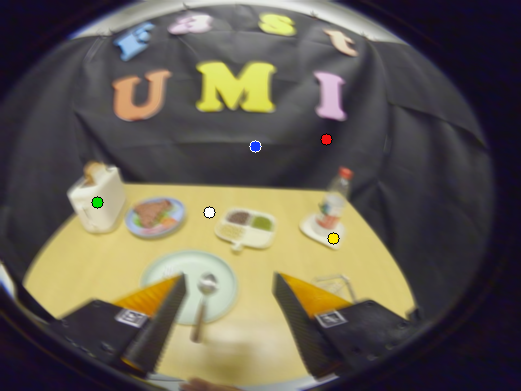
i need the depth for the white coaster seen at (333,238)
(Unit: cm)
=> Around 47.9 cm.
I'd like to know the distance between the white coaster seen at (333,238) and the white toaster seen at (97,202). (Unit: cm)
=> Roughly 68.8 cm.
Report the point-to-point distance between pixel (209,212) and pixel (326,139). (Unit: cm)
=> Approximately 71.7 cm.
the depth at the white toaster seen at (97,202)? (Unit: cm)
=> Somewhere near 31.6 cm.
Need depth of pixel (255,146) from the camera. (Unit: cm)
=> I'd estimate 81.7 cm.
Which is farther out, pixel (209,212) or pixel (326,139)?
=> Pixel (326,139) is further away.
